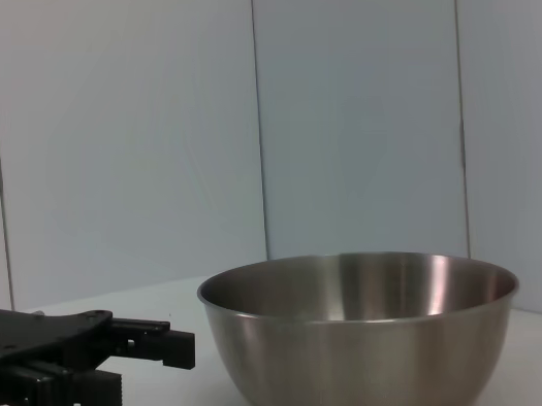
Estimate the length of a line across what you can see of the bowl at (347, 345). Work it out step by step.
Actual size ≈ 18.2 cm
Edge pixels: (218, 350), (503, 342)
Apparent size = sqrt((503 - 218)^2 + (350 - 342)^2) = 285 px
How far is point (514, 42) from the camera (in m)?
0.638
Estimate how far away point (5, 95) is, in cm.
81.5
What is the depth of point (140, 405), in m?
0.493
